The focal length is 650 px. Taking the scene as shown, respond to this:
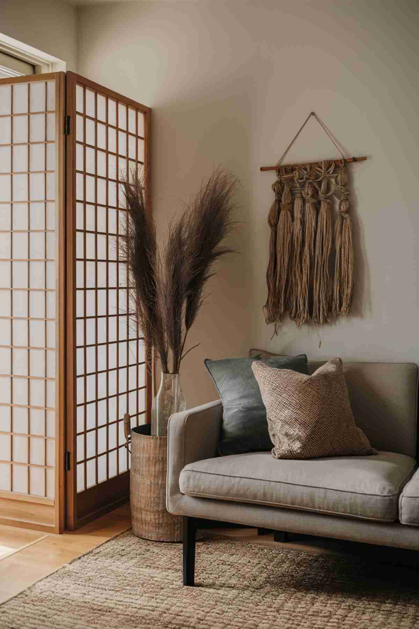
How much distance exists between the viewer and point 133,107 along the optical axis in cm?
364

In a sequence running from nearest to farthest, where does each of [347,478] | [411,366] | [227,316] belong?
1. [347,478]
2. [411,366]
3. [227,316]

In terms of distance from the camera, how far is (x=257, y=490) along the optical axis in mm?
2377

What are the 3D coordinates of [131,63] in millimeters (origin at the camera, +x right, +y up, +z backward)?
(-451, 1456, -3773)

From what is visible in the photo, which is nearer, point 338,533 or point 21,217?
point 338,533

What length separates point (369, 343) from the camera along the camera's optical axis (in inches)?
128

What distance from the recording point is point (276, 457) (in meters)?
2.56

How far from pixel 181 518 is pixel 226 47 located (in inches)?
97.0

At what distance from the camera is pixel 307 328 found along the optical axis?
3.38m

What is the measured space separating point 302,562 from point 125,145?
2329 millimetres

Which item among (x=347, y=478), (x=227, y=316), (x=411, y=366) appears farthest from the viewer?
(x=227, y=316)

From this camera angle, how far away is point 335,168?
10.7ft

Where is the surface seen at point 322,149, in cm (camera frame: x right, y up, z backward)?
(57, 84, -331)

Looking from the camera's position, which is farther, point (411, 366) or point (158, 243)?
point (158, 243)

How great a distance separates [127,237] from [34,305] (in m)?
0.60

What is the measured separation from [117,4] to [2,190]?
1.35m

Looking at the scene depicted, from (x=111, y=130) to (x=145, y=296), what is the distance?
980mm

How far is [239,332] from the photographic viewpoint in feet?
11.7

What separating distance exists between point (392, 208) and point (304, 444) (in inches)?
51.7

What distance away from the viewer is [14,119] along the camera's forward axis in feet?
10.8

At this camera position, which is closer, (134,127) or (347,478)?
(347,478)

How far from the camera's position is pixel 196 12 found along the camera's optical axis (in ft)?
11.8

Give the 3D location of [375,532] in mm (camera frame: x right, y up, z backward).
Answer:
(571, -747, -2227)
